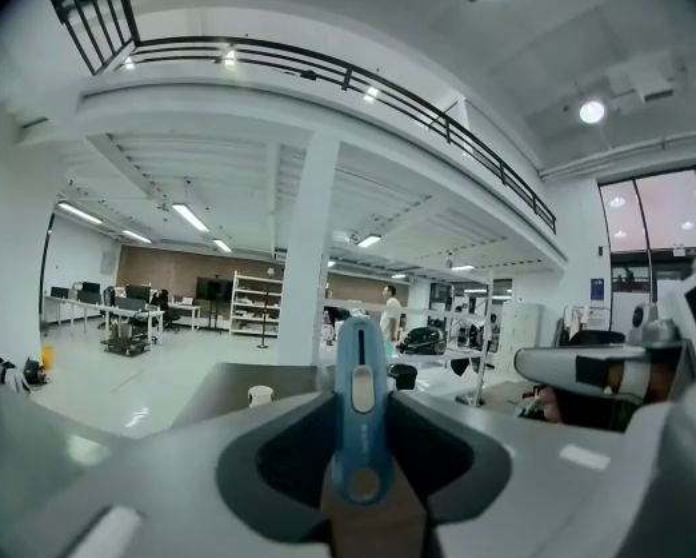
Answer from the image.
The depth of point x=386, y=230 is 334 cm.
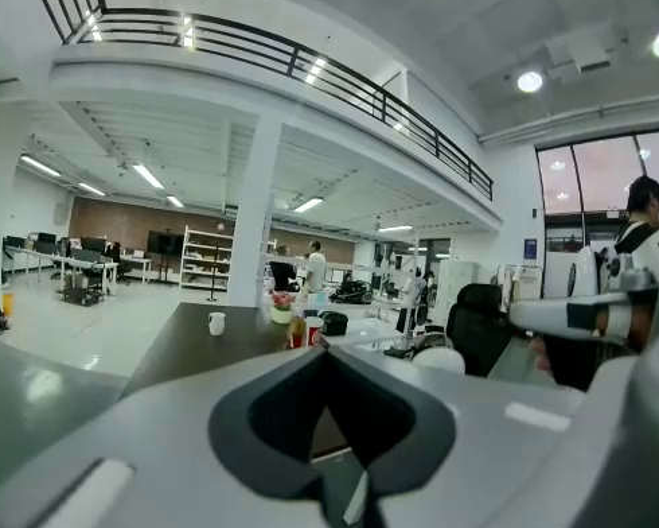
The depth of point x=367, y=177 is 267 cm.
